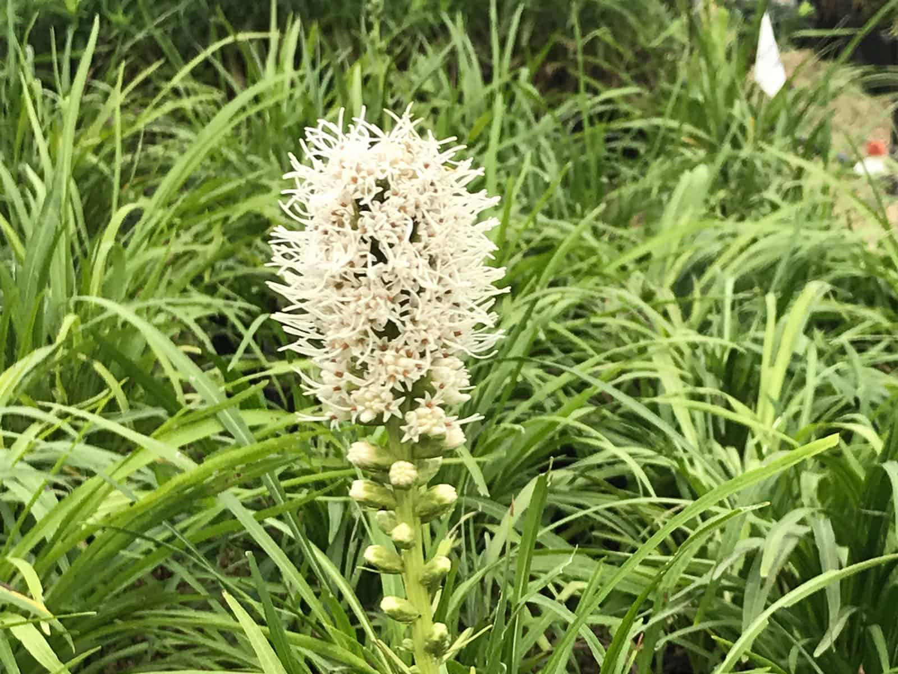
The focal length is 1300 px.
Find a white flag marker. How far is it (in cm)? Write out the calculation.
Pixel: (769, 60)
Endpoints: (764, 13), (771, 97)
Size in pixels = √((771 − 764)² + (97 − 13)²) = 84 px
Real size ≈ 11.0 cm
Distance from the camera = focal length × real size / size in pixels = 1300 × 11.0 / 84 = 170.2 cm
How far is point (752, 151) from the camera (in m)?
1.485
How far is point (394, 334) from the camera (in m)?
0.708
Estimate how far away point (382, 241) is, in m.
0.695
